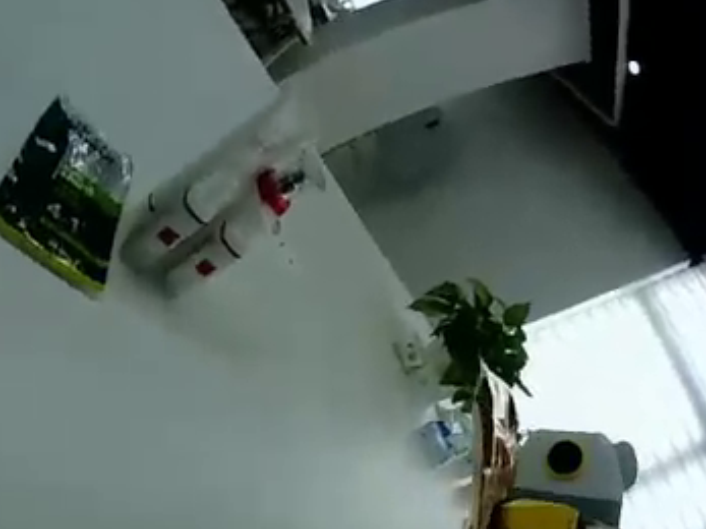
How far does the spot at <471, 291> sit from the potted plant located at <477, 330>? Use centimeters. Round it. About 171 cm.
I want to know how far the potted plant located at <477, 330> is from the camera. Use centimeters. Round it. Around 108 cm.
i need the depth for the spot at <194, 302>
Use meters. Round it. Around 0.40 m.
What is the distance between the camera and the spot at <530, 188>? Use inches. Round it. Approximately 116 in.
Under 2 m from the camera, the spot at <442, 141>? no
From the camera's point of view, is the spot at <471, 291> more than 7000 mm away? no
